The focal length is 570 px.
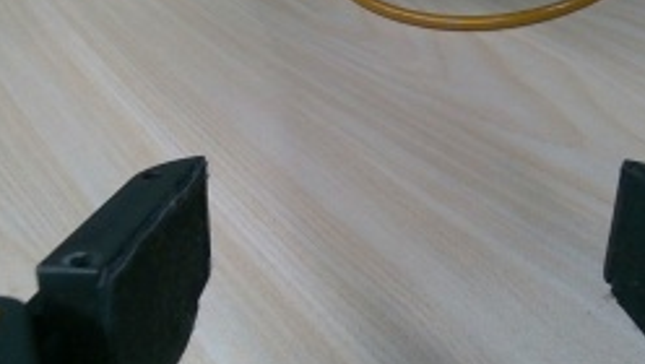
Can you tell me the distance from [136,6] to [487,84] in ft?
0.583

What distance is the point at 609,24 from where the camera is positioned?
0.688 feet

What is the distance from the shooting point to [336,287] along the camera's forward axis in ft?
0.574

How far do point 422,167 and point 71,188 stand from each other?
133 mm

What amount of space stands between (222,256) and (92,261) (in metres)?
0.123

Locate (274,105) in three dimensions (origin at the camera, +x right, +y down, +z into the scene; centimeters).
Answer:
(-1.9, -3.0, 22.3)

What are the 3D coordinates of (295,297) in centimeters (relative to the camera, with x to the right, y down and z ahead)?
(-0.8, 3.5, 17.6)

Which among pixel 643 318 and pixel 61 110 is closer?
pixel 643 318

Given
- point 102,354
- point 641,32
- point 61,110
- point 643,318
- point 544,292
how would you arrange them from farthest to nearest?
point 61,110, point 641,32, point 544,292, point 643,318, point 102,354

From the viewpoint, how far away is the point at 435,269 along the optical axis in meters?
0.171

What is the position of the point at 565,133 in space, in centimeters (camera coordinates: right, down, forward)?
(8.3, -1.6, 18.7)

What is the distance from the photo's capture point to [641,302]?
0.090m

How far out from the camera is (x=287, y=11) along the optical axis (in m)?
0.254

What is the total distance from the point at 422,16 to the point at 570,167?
0.090m

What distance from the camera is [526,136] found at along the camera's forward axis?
190mm

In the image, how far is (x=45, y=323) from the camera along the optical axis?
0.068 m

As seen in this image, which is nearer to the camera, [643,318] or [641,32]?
[643,318]

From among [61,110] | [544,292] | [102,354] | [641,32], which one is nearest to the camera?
[102,354]

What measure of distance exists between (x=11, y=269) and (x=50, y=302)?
15.8 cm

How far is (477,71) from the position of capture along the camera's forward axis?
8.31 inches

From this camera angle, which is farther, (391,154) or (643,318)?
(391,154)

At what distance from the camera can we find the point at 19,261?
0.675 ft

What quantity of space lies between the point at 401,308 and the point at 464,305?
1.8cm
